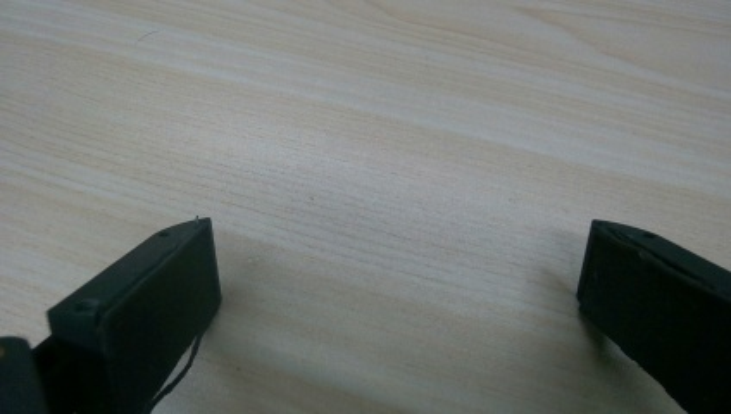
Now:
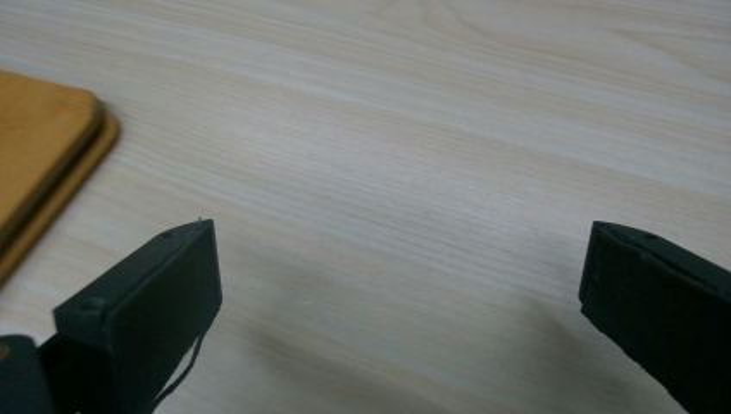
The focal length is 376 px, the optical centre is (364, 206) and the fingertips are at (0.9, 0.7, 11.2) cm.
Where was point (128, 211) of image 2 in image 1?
out of view
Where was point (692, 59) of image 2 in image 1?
[588, 36]
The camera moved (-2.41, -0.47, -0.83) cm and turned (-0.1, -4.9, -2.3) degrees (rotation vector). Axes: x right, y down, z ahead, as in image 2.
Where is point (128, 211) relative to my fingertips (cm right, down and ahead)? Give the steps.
Same point in image 1: out of view, so can't triangulate
Estimated depth: about 12.6 cm
Right of the camera = (x - centre x) * depth / focal length = (128 - 364) * 12.6 / 376 = -7.9 cm
Down from the camera = (y - centre y) * depth / focal length = (211 - 206) * 12.6 / 376 = 0.2 cm
From the fingertips = (right, down, depth) - fingertips = (-7.9, 0.2, 12.6) - (0.9, 0.7, 11.2) = (-8.8, -0.5, 1.4) cm
Between the fingers? no
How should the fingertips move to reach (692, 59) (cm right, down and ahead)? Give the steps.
Same point in image 1: (588, 36)
Lens distortion: small
Without the rotation = (588, 36) rotated by (0.1, 4.9, 2.3) degrees = (641, 36)
Disparity in x = 641 - 692 = -51 px
Pixels from centre = 641 - 364 = 277 px
Depth = (focal length * move right - pixels from centre * move ahead) / disparity = (376 * (-2.41) - 277 * (-0.83)) / (-51) = (-906.16 - (-229.91)) / (-51) = -676.25 / (-51) = 13.3 cm
Right of the camera = (x - centre x) * depth / focal length = (692 - 364) * 13.3 / 376 = 11.6 cm
Down from the camera = (y - centre y) * depth / focal length = (59 - 206) * 13.3 / 376 = -5.2 cm
From the fingertips = (right, down, depth) - fingertips = (11.6, -5.2, 13.3) - (0.9, 0.7, 11.2) = (10.7, -5.9, 2.1) cm
Between the fingers? no
